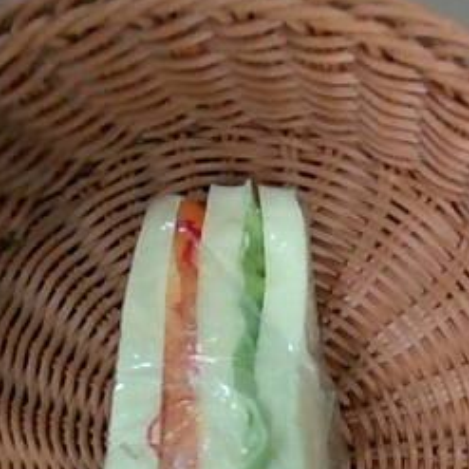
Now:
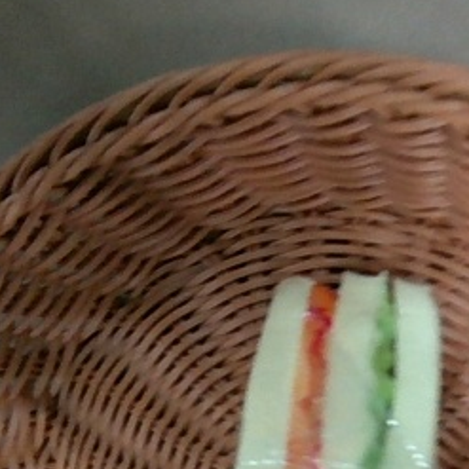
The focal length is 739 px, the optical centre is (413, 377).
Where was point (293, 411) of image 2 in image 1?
[167, 315]
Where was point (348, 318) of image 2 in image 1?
[216, 225]
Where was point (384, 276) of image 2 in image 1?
[250, 183]
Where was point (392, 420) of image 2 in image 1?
[263, 314]
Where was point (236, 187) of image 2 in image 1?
[98, 113]
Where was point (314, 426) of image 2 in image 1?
[187, 327]
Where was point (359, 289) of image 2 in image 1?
[226, 198]
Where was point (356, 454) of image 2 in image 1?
[229, 348]
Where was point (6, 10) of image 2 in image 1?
out of view
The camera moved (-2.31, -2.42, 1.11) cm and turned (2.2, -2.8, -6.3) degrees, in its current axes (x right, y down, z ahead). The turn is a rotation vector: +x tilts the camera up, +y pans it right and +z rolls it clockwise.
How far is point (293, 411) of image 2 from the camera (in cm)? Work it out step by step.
Match in image 1: (167, 315)
Lens distortion: small
Corrected for the turn = (167, 315) rotated by (-2.2, 2.8, 6.3) degrees = (214, 320)
Shift in y = 320 - 411 = -91 px
Pixels from centre = 320 - 377 = -57 px
Depth = (focal length * move down - pixels from centre * move ahead) / shift = (739 * (-2.42) - (-57) * 1.11) / (-91) = (-1788.38 - (-63.27)) / (-91) = -1725.11 / (-91) = 19.0 cm
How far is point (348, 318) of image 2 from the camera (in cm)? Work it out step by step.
Match in image 1: (216, 225)
Lens distortion: small
Corrected for the turn = (216, 225) rotated by (-2.2, 2.8, 6.3) degrees = (271, 238)
Shift in y = 238 - 318 = -80 px
Pixels from centre = 238 - 377 = -139 px
Depth = (focal length * move down - pixels from centre * move ahead) / shift = (739 * (-2.42) - (-139) * 1.11) / (-80) = (-1788.38 - (-154.29)) / (-80) = -1634.09 / (-80) = 20.4 cm
